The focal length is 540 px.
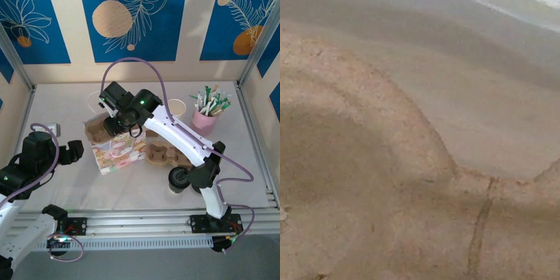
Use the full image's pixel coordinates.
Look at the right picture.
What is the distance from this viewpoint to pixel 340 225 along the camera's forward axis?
0.11m

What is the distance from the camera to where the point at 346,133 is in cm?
9.0

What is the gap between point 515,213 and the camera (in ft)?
0.28

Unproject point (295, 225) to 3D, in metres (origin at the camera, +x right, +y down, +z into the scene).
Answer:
(-0.026, 0.018, 0.112)

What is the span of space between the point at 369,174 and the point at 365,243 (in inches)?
0.54

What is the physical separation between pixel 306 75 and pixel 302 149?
0.02 m

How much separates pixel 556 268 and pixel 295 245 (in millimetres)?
55

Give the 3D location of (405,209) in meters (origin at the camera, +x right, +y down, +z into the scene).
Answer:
(-0.002, 0.011, 0.087)

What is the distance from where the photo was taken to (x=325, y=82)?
0.09m

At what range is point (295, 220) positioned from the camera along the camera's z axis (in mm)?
112

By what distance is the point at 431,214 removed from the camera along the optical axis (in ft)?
0.28

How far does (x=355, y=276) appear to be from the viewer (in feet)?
0.31

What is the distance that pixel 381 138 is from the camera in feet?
0.28

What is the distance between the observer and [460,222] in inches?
3.34

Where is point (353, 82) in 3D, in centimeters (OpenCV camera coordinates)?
(-1.1, -0.9, 8.7)
